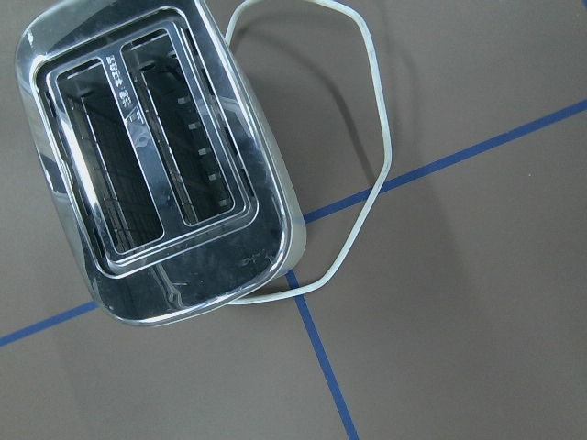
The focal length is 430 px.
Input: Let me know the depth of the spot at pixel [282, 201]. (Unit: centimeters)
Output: About 27.4 centimeters
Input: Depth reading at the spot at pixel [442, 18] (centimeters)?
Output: About 45.4 centimeters
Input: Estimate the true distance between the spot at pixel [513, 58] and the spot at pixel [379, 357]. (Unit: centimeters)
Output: About 34.2 centimeters
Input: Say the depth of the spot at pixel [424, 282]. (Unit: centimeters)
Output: About 44.1 centimeters
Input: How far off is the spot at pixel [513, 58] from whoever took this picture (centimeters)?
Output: About 44.4 centimeters
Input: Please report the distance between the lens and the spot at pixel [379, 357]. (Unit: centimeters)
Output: About 44.1 centimeters
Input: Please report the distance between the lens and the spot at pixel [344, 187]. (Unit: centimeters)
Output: About 45.5 centimeters
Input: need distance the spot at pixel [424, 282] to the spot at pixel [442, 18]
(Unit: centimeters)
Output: About 28.2 centimeters
